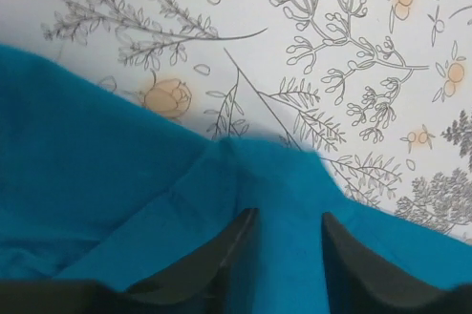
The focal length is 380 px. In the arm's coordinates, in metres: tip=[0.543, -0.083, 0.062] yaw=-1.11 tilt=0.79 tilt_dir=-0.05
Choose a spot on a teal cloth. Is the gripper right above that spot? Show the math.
Teal cloth: pixel (108, 192)
Spot straight below the gripper: (259, 200)
Offset right in the image: about -0.063 m
Offset up in the image: about 0.010 m
Image right, in the arm's axes = (cos(yaw), sin(yaw)) = (cos(-1.11), sin(-1.11)) = (0.445, -0.896)
Image up, in the arm's axes = (-sin(yaw), cos(yaw)) = (0.896, 0.445)
Move = offset right * image right + offset up * image up = -0.063 * (0.445, -0.896) + 0.010 * (0.896, 0.445) = (-0.019, 0.061) m
Target = tip + move = (0.543, -0.083) + (-0.019, 0.061) = (0.524, -0.022) m
Length of the move = sqrt((-0.019)^2 + 0.061^2) = 0.064 m
Lined up (within 0.02 m)? 0.064 >= 0.02, so no
